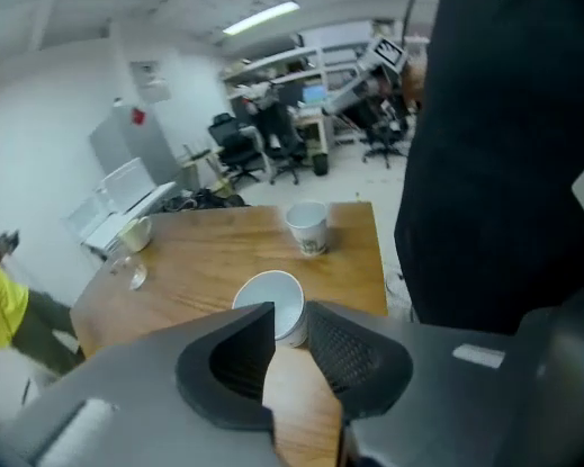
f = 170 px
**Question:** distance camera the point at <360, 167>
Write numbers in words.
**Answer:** two hundred fifteen centimetres

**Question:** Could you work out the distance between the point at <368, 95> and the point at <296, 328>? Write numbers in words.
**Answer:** thirty-five centimetres

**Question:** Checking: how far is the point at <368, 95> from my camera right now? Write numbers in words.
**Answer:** twenty-two centimetres

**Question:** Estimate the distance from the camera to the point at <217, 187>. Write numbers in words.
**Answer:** two hundred eleven centimetres

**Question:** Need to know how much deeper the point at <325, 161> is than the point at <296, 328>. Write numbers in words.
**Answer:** one hundred ninety-one centimetres

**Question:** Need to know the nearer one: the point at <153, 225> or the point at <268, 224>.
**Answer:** the point at <268, 224>

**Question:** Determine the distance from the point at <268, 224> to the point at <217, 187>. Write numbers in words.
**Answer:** two hundred one centimetres

